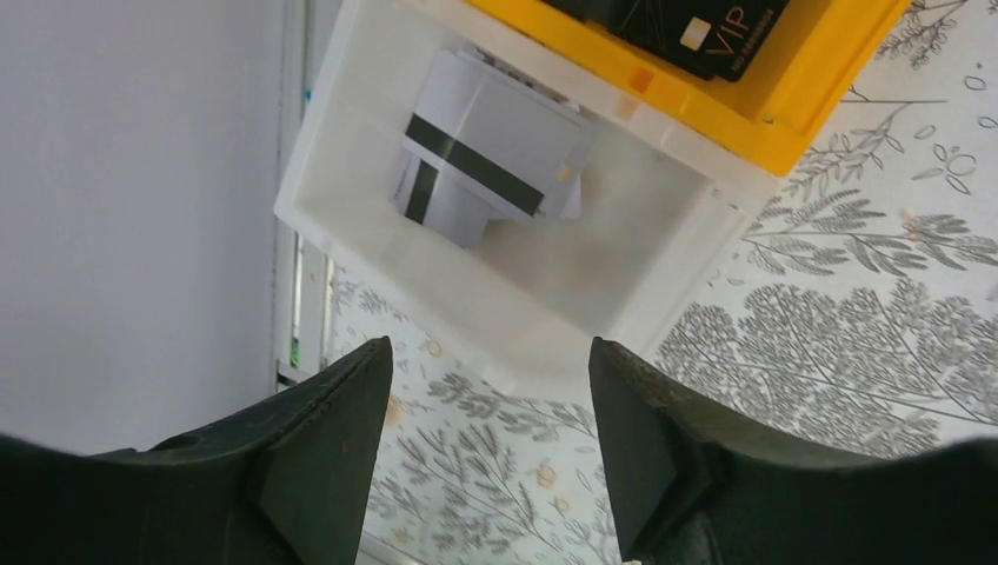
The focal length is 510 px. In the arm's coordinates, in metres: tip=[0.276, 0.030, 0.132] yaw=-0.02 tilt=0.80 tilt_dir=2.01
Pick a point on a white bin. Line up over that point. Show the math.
White bin: at (597, 276)
Spot straight below the gripper: (595, 286)
Error right in the image ~ 0.001 m
Error up in the image ~ 0.005 m
Image right, in the arm's axes = (cos(yaw), sin(yaw)) = (cos(-0.02), sin(-0.02)) = (1.000, -0.020)
Image up, in the arm's axes = (-sin(yaw), cos(yaw)) = (0.020, 1.000)
Move = error right * image right + error up * image up = 0.001 * (1.000, -0.020) + 0.005 * (0.020, 1.000) = (0.001, 0.005) m
Goal = tip + move = (0.276, 0.030) + (0.001, 0.005) = (0.277, 0.035) m
Length of the move = sqrt(0.001**2 + 0.005**2) = 0.005 m
Already lined up (within 0.02 m)? 0.005 < 0.02, so yes
